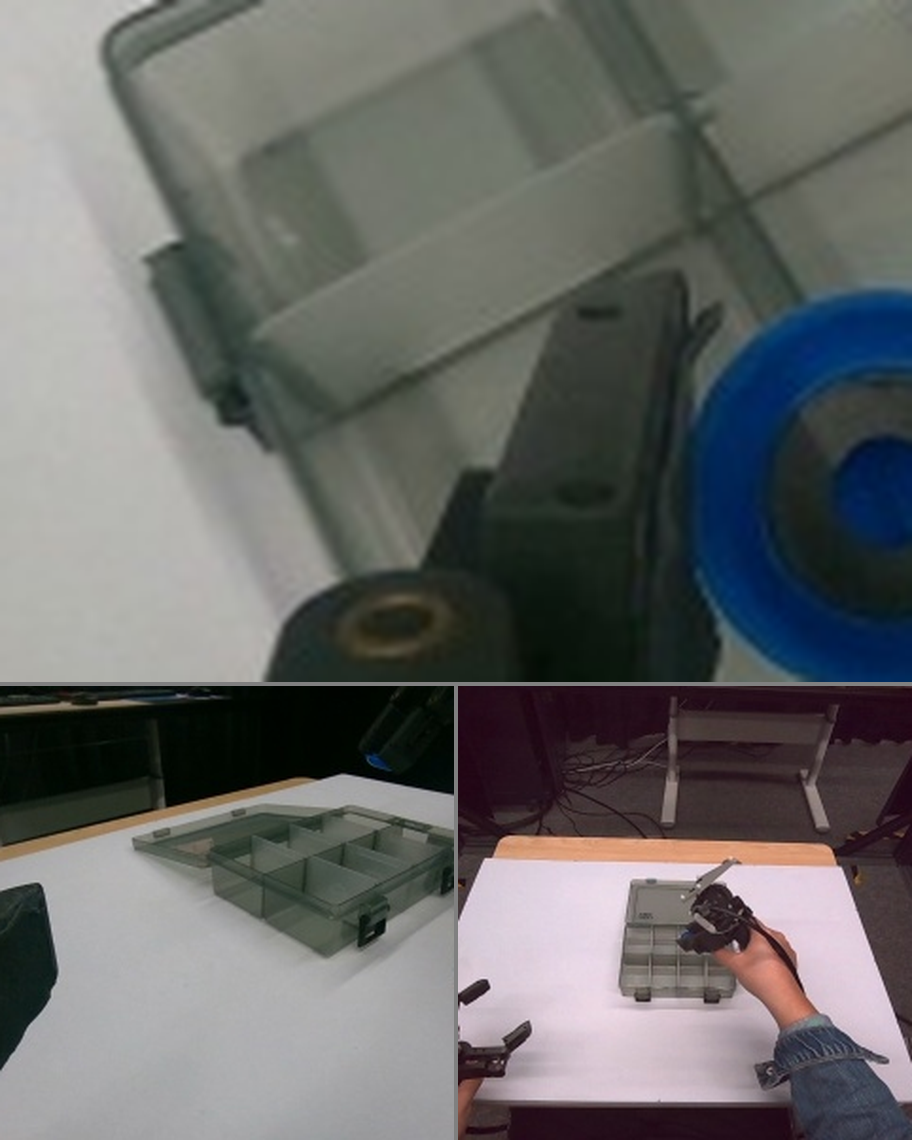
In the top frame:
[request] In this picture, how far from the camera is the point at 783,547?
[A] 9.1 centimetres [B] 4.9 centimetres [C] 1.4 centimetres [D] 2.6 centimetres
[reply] A
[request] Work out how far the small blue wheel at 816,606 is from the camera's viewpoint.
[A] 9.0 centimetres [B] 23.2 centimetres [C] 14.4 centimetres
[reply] A
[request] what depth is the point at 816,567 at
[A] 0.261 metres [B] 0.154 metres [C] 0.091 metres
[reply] C
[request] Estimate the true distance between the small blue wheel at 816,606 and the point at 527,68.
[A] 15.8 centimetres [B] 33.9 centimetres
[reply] A
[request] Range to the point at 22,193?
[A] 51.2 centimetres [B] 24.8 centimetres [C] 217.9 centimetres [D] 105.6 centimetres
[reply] B
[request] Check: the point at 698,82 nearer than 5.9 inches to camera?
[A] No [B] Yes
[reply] A
